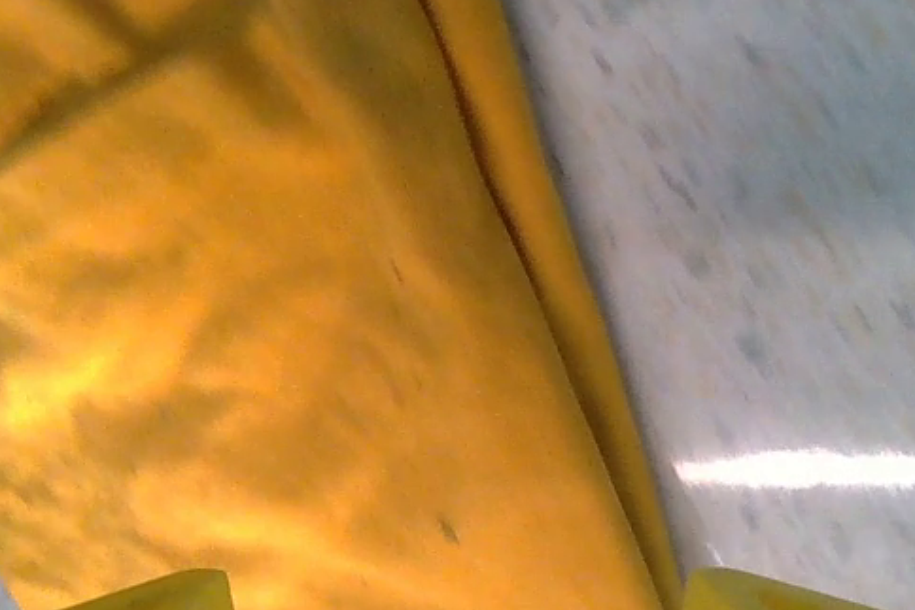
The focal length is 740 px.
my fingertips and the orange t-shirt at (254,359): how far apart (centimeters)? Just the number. 8.7
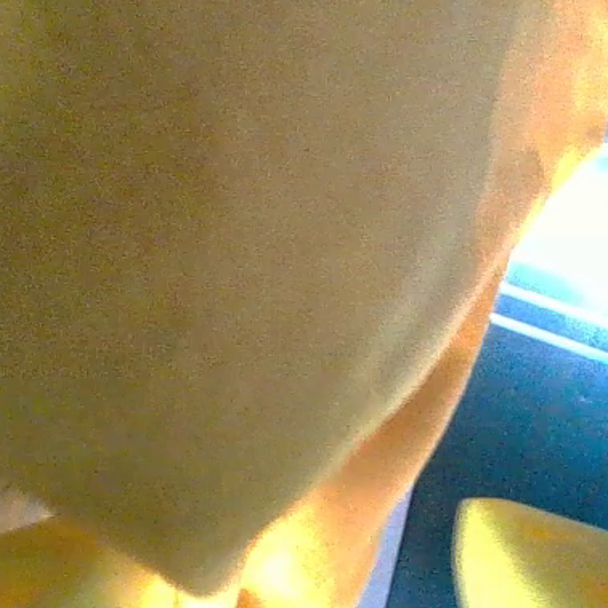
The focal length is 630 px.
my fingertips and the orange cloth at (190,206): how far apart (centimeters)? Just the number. 5.1
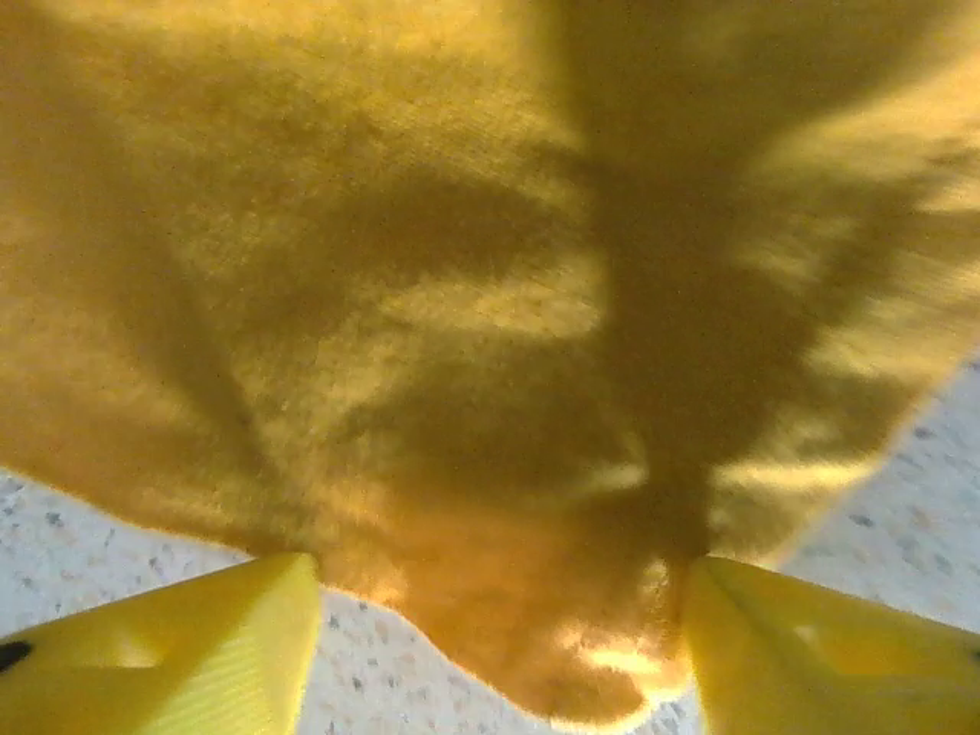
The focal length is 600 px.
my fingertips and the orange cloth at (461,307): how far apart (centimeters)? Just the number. 4.4
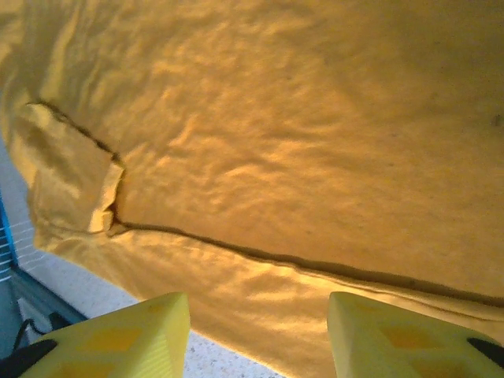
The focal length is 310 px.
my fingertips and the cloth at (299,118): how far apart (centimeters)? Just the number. 11.2
